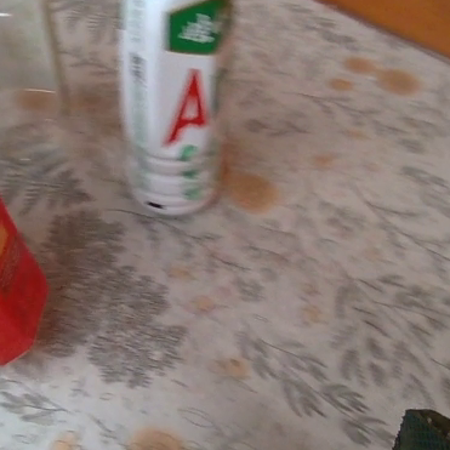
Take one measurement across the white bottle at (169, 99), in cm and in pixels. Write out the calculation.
Real size ≈ 5.9 cm
Edge pixels: (121, 99), (222, 99)
Size in pixels = 222 − 121 = 101 px
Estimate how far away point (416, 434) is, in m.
0.09
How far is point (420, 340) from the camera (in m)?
0.29
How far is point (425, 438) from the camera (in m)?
0.09
